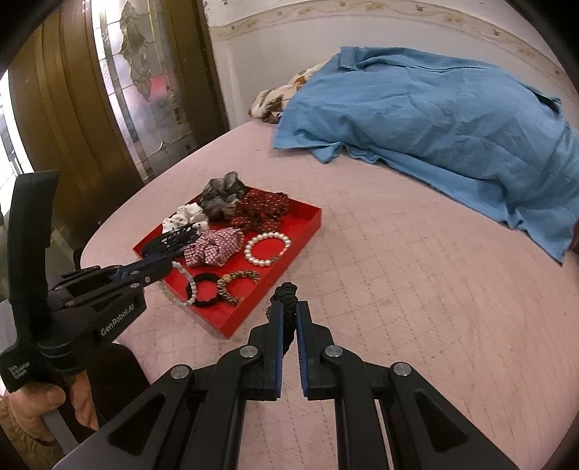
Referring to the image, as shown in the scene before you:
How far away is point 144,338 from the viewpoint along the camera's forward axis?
256 millimetres

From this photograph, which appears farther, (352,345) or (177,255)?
(177,255)

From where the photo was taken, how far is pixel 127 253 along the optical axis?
374 millimetres

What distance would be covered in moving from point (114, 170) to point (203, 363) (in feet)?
3.047

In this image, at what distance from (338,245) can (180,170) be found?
21.25 inches

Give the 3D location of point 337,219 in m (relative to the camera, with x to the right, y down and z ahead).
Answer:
(0.091, -0.054, 0.382)

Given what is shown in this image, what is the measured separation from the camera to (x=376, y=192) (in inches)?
16.86

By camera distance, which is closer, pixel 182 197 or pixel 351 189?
pixel 351 189

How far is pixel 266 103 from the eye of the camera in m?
0.686

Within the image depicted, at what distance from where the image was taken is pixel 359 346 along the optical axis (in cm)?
23.2

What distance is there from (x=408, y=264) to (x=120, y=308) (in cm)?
34.8

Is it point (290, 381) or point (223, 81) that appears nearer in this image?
point (290, 381)

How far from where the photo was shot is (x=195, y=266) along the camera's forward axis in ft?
1.062

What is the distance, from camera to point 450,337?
216 millimetres

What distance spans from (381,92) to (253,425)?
29.57 inches

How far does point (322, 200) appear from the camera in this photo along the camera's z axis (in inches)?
16.61

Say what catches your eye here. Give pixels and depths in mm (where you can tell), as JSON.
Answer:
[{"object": "black bead bracelet", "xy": [286, 293]}, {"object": "tray", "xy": [304, 231], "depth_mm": 321}]

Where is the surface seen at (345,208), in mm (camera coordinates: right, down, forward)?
(112, -79, 401)
